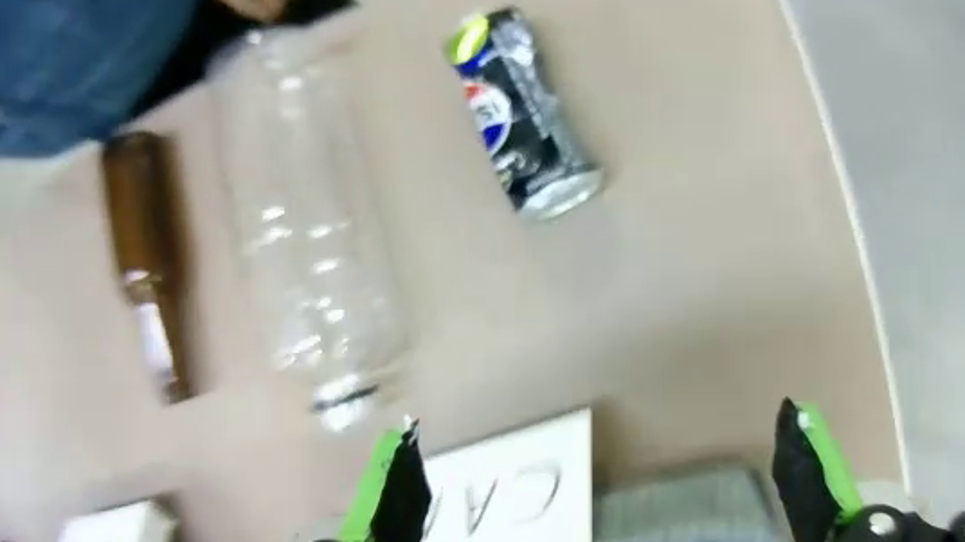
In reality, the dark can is 1.7 inches wide.
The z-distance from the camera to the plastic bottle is 15.6 inches.
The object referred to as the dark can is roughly 4.8 inches long.
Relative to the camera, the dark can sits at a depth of 13.0 inches.
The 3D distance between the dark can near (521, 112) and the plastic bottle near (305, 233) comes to 6.7 inches.
